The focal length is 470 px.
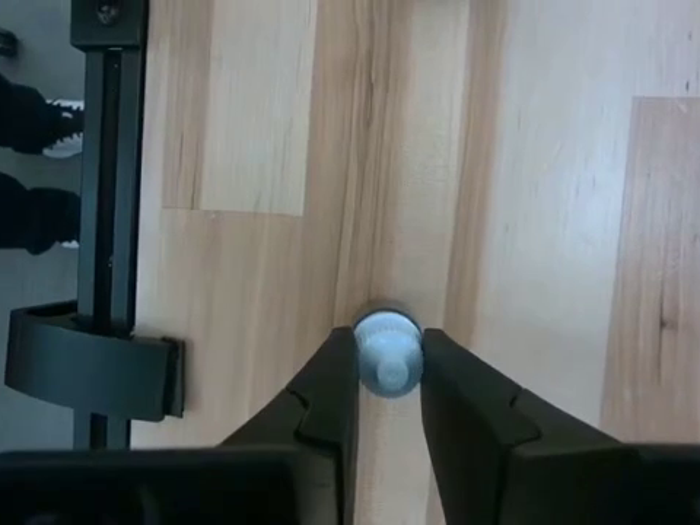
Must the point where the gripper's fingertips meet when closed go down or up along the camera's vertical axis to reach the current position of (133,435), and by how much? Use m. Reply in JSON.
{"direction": "down", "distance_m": 0.038}

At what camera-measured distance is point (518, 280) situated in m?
0.132

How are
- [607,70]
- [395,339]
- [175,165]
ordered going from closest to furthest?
1. [395,339]
2. [607,70]
3. [175,165]

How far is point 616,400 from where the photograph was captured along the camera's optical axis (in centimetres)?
13.0

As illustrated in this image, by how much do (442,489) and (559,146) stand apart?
3.69 inches

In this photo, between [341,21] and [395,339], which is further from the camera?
[341,21]

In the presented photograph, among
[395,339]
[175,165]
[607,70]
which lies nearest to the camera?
[395,339]

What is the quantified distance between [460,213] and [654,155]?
52mm

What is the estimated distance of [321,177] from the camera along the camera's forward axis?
0.140 m

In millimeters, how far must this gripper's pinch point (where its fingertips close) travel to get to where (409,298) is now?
31

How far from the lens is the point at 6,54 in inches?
43.12

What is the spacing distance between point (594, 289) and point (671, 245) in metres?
0.022

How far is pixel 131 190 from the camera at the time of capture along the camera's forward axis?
0.493ft

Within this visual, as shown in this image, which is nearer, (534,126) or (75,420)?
(534,126)

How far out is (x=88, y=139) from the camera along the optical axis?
0.152 m

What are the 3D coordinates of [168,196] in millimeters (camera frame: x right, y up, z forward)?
(-58, 21, 149)

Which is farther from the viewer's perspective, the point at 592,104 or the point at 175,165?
the point at 175,165

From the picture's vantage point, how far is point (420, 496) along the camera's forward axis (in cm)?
14.0

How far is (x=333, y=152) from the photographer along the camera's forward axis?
0.139 meters

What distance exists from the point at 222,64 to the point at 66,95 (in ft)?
3.934

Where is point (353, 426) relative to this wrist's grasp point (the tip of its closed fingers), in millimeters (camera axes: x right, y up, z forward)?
(-8, -8, -31)

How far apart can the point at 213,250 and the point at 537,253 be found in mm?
96

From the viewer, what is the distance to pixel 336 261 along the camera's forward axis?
141mm

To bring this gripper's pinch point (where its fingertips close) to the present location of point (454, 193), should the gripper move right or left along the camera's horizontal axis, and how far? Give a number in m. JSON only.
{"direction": "right", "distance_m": 0.021}

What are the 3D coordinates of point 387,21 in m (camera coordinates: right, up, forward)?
(0.011, 0.069, 0.135)

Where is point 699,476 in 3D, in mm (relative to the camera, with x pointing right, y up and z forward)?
(27, -16, 36)
